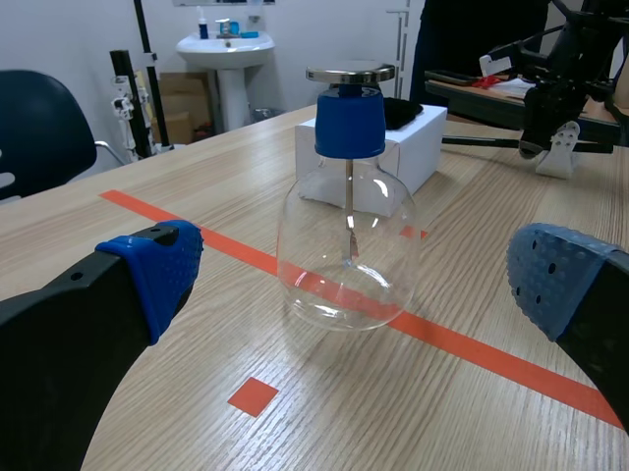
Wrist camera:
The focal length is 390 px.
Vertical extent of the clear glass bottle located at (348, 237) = 0.139 m
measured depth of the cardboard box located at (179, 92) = 2.304 m
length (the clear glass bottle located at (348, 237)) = 0.139 m
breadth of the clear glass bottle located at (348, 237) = 0.080 m
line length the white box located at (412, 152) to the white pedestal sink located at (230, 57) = 2.088 m
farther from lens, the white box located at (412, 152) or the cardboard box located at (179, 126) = the cardboard box
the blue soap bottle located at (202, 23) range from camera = 2.240 m
